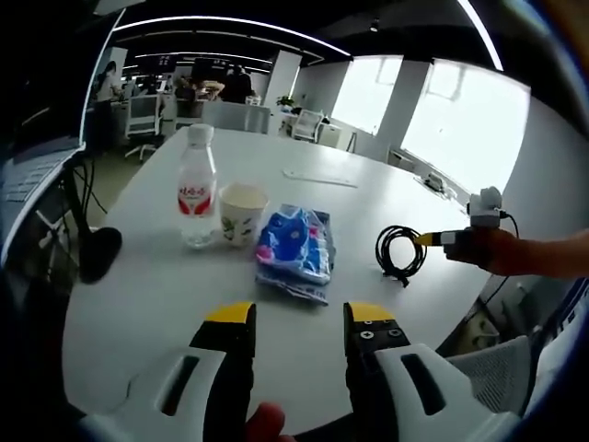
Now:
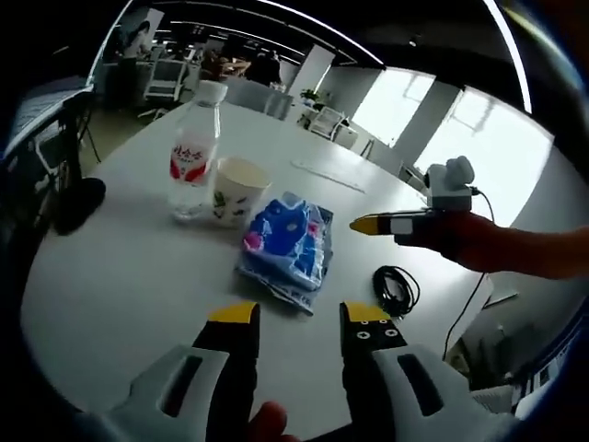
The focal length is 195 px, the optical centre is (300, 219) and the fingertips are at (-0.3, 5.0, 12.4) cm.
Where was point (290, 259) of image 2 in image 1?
[299, 261]
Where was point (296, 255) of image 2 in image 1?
[303, 257]
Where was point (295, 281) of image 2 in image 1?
[308, 279]
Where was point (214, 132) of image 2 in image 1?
[211, 168]
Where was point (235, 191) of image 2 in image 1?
[240, 215]
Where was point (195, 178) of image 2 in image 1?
[203, 210]
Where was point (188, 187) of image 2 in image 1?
[197, 219]
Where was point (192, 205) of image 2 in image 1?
[204, 234]
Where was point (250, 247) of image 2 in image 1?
[263, 259]
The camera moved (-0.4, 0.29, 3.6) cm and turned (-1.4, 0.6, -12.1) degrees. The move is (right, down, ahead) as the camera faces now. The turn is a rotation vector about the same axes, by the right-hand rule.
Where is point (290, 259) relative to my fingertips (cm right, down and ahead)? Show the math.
Match in image 1: (299, 261)
Lens distortion: small
Without the rotation = (299, 261) rotated by (1.4, -0.6, 12.1) degrees = (289, 255)
Shift in y = 255 − 259 = -4 px, too small to triangulate
Depth ≈ 21.3 cm
Right of the camera = (x − centre x) × depth / focal length = (290 − 300) × 21.3 / 195 = -1.1 cm
Down from the camera = (y − centre y) × depth / focal length = (259 − 219) × 21.3 / 195 = 4.4 cm
From the fingertips = (right, down, depth) − fingertips = (-1.1, 4.4, 21.3) − (-0.3, 5.0, 12.4) = (-0.8, -0.6, 8.9) cm
Between the fingers? no
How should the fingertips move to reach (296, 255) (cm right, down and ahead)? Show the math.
Match in image 1: (303, 257)
Lens distortion: small
Without the rotation = (303, 257) rotated by (1.4, -0.6, 12.1) degrees = (293, 252)
Shift in x = 293 − 296 = -3 px, too small to triangulate
Depth ≈ 22.2 cm
Right of the camera = (x − centre x) × depth / focal length = (296 − 300) × 22.2 / 195 = -0.5 cm
Down from the camera = (y − centre y) × depth / focal length = (255 − 219) × 22.2 / 195 = 4.1 cm
From the fingertips = (right, down, depth) − fingertips = (-0.5, 4.1, 22.2) − (-0.3, 5.0, 12.4) = (-0.2, -0.9, 9.8) cm
Between the fingers? no
